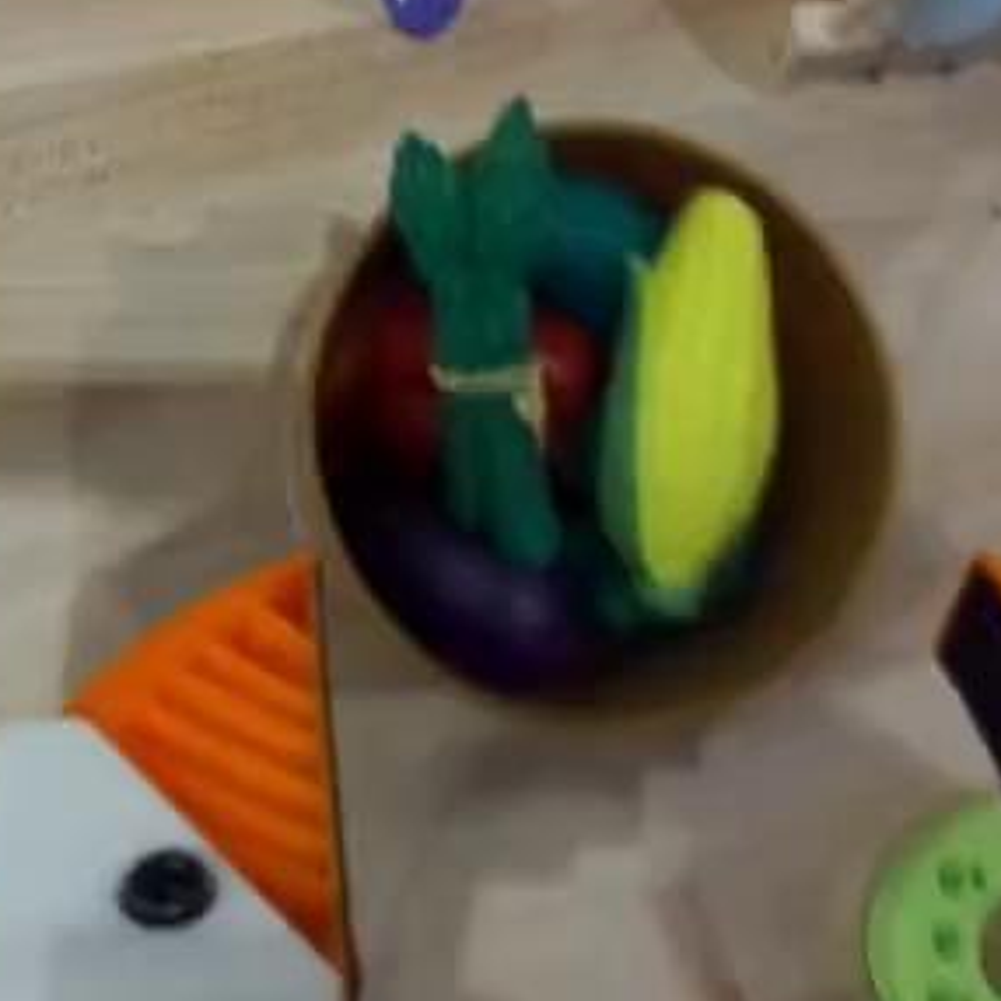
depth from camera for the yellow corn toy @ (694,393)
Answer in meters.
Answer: Roughly 0.278 meters from the viewpoint.
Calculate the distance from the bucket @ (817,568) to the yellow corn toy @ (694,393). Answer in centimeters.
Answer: Around 6.5 centimeters, point to point.
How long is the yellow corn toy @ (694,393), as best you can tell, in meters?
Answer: Estimated 0.104 meters.
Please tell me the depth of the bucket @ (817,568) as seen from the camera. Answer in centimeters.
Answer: Depth: 31.4 centimeters.
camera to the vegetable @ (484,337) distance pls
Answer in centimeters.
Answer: About 30.6 centimeters from the camera.
